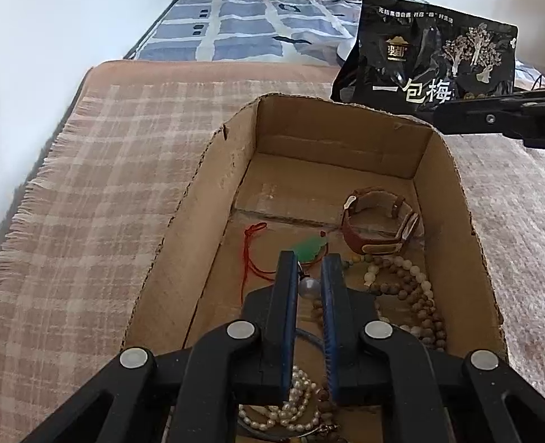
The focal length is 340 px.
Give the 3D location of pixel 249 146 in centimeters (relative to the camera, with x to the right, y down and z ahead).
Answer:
(-2.1, -6.6, 29.9)

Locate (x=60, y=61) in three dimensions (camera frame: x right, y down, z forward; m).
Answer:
(-0.270, -0.184, 0.334)

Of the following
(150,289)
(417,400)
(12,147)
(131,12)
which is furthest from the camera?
(131,12)

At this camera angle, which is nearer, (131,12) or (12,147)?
(12,147)

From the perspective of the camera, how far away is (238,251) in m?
0.245

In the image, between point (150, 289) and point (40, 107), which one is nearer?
point (150, 289)

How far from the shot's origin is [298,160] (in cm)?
31.4

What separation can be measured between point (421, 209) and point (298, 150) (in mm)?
123

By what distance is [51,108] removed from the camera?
0.330m

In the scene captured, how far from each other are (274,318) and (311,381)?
4.39 inches

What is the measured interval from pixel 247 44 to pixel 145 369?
24.25 inches

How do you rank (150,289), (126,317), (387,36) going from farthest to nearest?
(387,36) → (126,317) → (150,289)

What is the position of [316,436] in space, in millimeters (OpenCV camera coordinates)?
(20, 115, 156)

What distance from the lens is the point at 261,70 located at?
1.496 feet

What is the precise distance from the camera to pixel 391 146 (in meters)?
0.289

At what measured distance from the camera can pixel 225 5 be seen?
31.70 inches

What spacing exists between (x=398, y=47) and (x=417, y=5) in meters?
0.052

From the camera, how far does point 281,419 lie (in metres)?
0.162

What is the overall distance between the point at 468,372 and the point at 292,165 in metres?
0.262

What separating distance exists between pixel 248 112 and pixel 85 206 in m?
0.164

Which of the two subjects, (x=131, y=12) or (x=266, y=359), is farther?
(x=131, y=12)

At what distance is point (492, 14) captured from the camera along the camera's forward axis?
135.1 cm

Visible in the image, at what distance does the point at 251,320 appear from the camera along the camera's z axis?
91 mm
